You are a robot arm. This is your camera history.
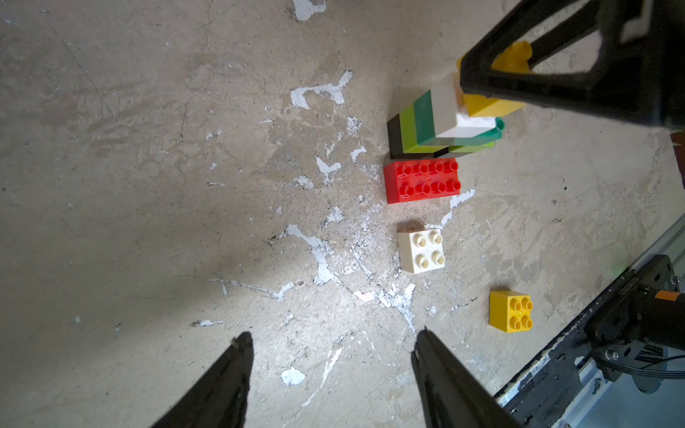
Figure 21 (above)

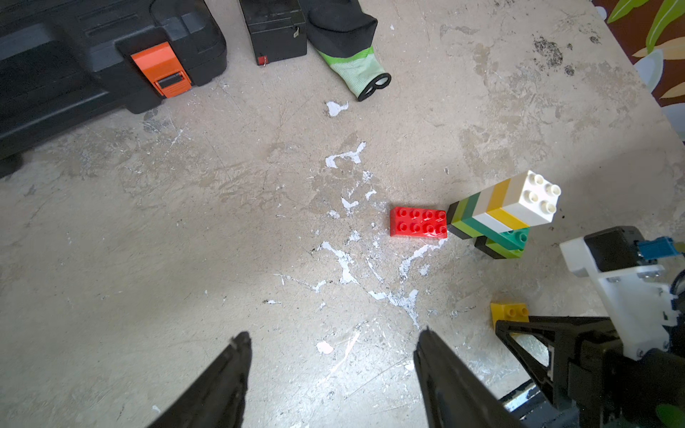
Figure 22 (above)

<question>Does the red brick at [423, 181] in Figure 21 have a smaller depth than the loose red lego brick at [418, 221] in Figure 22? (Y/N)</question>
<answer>Y.</answer>
